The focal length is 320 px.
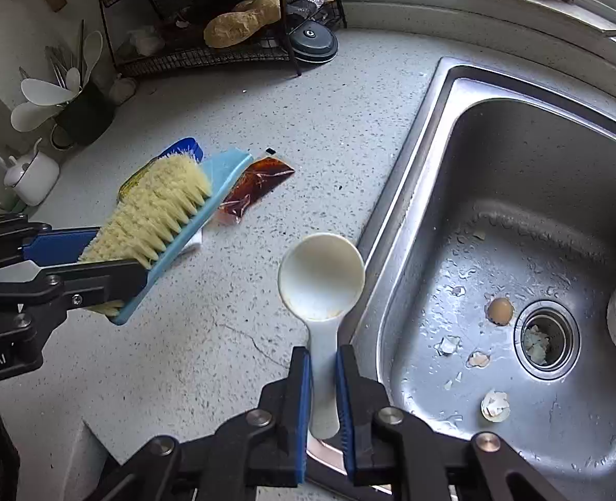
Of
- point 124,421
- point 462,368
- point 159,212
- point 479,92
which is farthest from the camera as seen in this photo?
point 462,368

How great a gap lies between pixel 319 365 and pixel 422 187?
0.17m

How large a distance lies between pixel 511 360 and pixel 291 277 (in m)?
0.34

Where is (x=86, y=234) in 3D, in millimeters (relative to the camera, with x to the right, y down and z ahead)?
(-114, -10, 133)

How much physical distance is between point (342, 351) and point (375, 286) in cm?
9.2

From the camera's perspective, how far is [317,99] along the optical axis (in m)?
0.30

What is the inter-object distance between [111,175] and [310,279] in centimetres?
36.3

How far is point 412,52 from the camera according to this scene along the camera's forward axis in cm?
30.9

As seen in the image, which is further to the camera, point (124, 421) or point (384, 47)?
point (384, 47)

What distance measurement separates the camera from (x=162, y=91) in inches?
16.44

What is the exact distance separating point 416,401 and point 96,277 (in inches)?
13.17

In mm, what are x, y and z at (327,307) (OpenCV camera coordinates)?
(7, 20, 111)

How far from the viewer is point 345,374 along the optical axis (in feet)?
0.31

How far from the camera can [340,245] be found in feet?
0.36

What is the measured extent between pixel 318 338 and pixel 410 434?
5.1 centimetres

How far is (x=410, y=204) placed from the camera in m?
0.22

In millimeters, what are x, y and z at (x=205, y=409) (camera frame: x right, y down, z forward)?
(-69, 103, 181)

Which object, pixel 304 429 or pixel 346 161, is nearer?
pixel 304 429

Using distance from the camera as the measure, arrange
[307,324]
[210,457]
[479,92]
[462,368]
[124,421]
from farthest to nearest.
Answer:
[462,368] > [479,92] > [124,421] > [307,324] > [210,457]

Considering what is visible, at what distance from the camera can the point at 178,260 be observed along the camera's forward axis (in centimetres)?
24.3

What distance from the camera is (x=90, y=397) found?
0.21 m

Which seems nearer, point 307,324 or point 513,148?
point 307,324

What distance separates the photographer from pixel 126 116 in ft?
1.36
